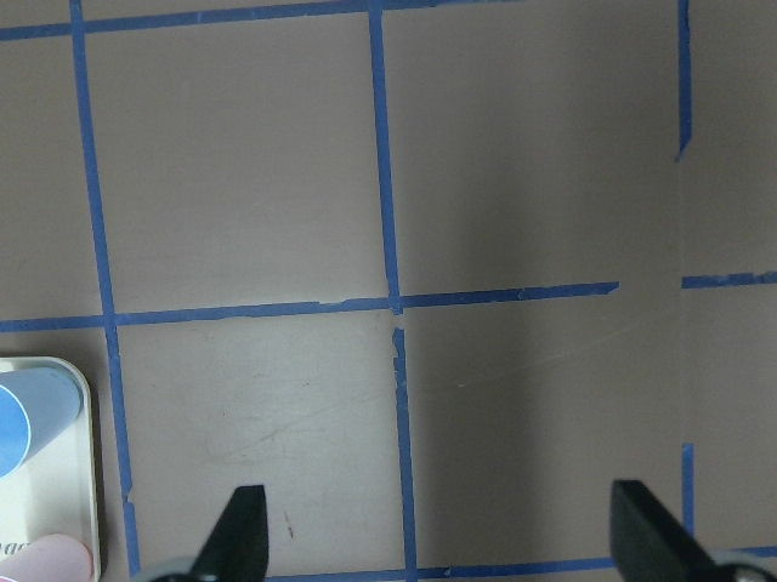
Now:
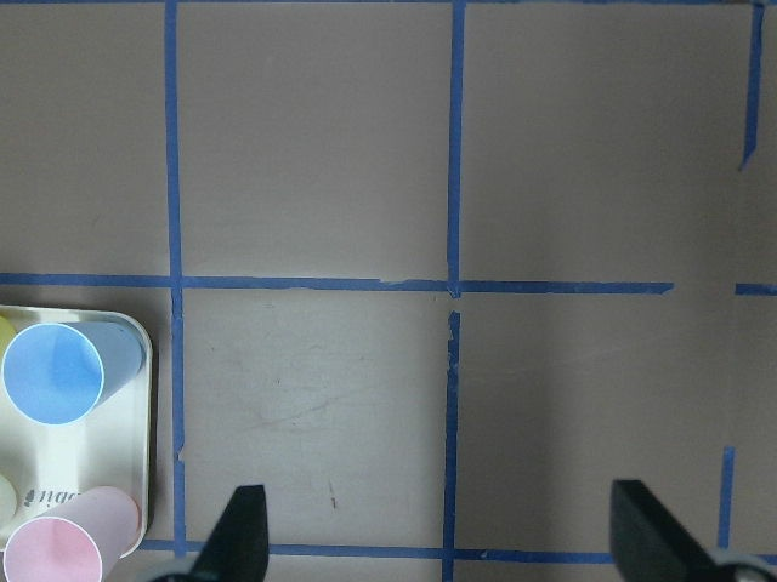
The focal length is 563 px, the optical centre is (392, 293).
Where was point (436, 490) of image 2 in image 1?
[395, 511]
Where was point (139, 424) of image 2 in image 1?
[83, 469]
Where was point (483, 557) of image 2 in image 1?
[447, 574]
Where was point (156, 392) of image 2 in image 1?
[98, 434]
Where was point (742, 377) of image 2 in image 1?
[695, 372]
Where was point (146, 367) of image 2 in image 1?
[85, 411]
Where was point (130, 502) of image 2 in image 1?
[82, 549]
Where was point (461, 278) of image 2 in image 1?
[402, 293]
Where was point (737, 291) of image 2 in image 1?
[684, 285]
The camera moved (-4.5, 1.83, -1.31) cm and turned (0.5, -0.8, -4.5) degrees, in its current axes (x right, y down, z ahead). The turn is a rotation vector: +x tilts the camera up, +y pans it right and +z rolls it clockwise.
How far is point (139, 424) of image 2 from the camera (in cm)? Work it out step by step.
Match in image 1: (83, 469)
Lens distortion: small
With the camera's turn undone = (83, 469) rotated by (-0.5, 0.8, 4.5) degrees = (79, 449)
Shift in x = 79 − 139 = -60 px
Pixels from centre = 79 − 392 = -313 px
Depth = (focal length × move right − pixels from centre × move ahead) ÷ shift = (563 × (-4.5) − (-313) × (-1.31)) ÷ (-60) = (-2533.5 − 410.03) ÷ (-60) = -2943.53 ÷ (-60) = 49.1 cm
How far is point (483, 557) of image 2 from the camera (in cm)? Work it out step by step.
Match in image 1: (447, 574)
Lens distortion: small
With the camera's turn undone = (447, 574) rotated by (-0.5, 0.8, 4.5) degrees = (433, 584)
Shift in x = 433 − 483 = -50 px
Pixels from centre = 433 − 392 = 41 px
Depth = (focal length × move right − pixels from centre × move ahead) ÷ shift = (563 × (-4.5) − 41 × (-1.31)) ÷ (-50) = (-2533.5 − (-53.71)) ÷ (-50) = -2479.79 ÷ (-50) = 49.6 cm
